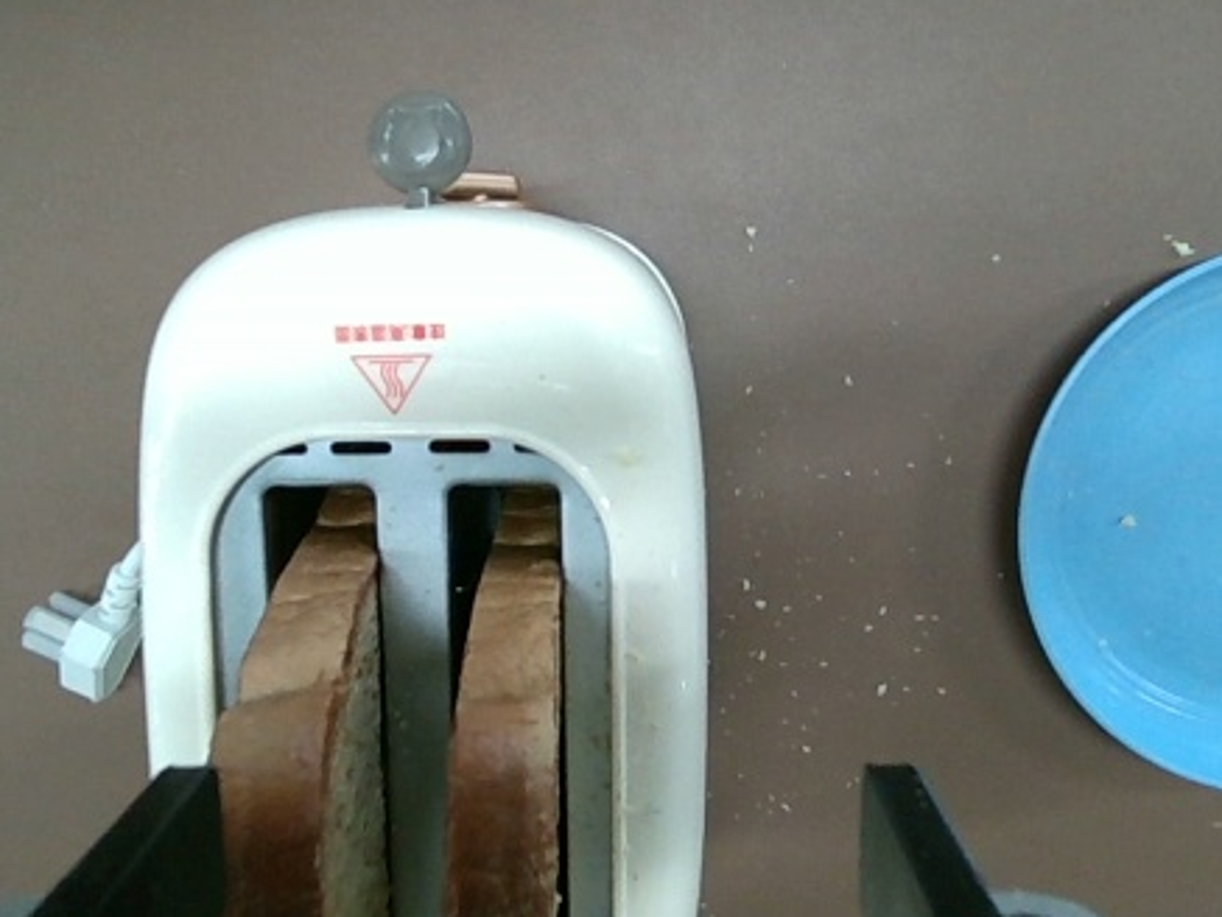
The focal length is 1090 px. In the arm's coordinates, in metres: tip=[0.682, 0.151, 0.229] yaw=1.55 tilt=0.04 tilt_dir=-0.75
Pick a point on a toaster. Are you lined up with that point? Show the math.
Toaster: pixel (420, 370)
Spot straight below the gripper: (558, 720)
Gap right in the image ≈ -0.032 m
Gap up in the image ≈ 0.056 m
Image right, in the arm's axes = (cos(yaw), sin(yaw)) = (cos(1.55), sin(1.55)) = (0.021, 1.000)
Image up, in the arm's axes = (-sin(yaw), cos(yaw)) = (-1.000, 0.021)
Move = gap right · image right + gap up · image up = -0.032 · (0.021, 1.000) + 0.056 · (-1.000, 0.021) = (-0.057, -0.031) m
Target = tip + move = (0.682, 0.151) + (-0.057, -0.031) = (0.625, 0.120) m
Distance to move = √((-0.057)² + (-0.031)²) = 0.065 m
Lined up (within 0.02 m)? 0.065 ≥ 0.02, so no
